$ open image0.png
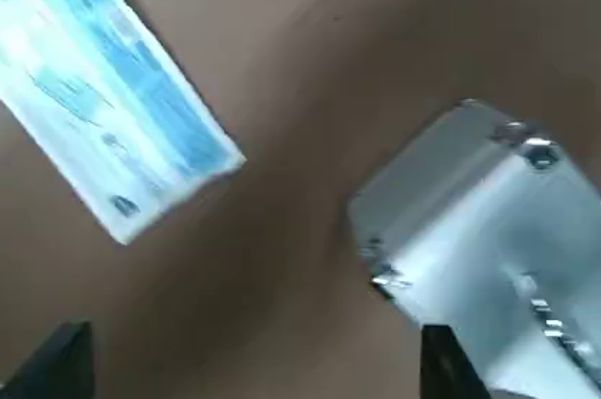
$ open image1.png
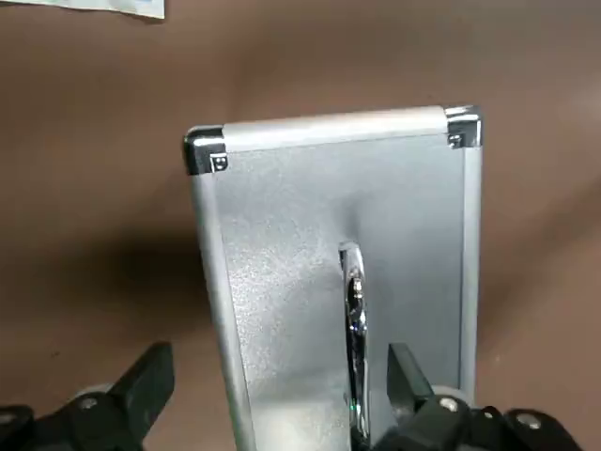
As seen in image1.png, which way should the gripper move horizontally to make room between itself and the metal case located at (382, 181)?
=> left
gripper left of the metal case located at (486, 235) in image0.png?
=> yep
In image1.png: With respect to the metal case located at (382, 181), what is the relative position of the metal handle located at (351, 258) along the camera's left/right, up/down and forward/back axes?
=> 16 mm to the left; 41 mm down; 0 mm back
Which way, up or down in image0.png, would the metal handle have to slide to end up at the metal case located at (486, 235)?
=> up
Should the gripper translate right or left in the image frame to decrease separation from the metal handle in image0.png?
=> right
